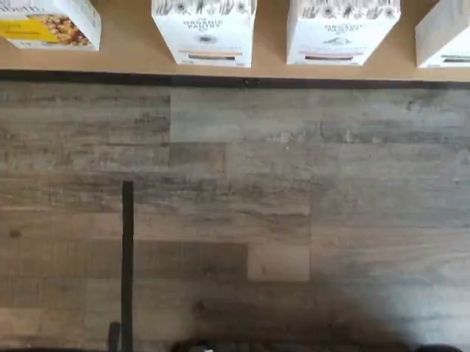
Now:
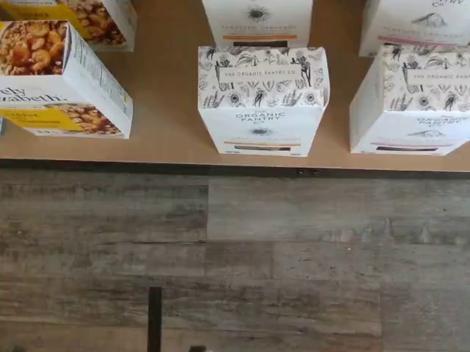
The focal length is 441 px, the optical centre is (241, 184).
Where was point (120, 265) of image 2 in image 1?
[97, 163]
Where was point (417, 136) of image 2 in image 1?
[331, 44]
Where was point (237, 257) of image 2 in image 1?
[195, 156]
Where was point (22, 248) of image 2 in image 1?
[12, 150]
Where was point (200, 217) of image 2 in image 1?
[164, 123]
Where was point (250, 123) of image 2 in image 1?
[196, 30]
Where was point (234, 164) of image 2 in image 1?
[190, 75]
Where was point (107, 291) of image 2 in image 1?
[87, 184]
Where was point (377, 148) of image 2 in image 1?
[305, 58]
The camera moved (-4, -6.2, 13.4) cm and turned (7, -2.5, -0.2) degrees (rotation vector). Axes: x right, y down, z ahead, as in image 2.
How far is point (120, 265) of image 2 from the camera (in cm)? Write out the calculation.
In image 1: (97, 163)
Lens distortion: small
Without the rotation = (97, 163) rotated by (-7, 2.5, 0.2) degrees = (118, 216)
Shift in y = 216 - 265 = -49 px
Pixels from centre = 216 - 184 = 32 px
Depth = (focal length × move down - pixels from centre × move ahead) / shift = (441 × (-6.2) - 32 × 13.4) / (-49) = (-2734.2 - 428.8) / (-49) = -3163 / (-49) = 64.6 cm
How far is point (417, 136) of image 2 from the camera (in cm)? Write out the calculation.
In image 1: (331, 44)
Lens distortion: small
Without the rotation = (331, 44) rotated by (-7, 2.5, 0.2) degrees = (349, 101)
Shift in x = 349 - 417 = -68 px
Pixels from centre = 349 - 241 = 108 px
Depth = (focal length × move right - pixels from centre × move ahead) / shift = (441 × (-4) - 108 × 13.4) / (-68) = (-1764 - 1447.2) / (-68) = -3211.2 / (-68) = 47.2 cm
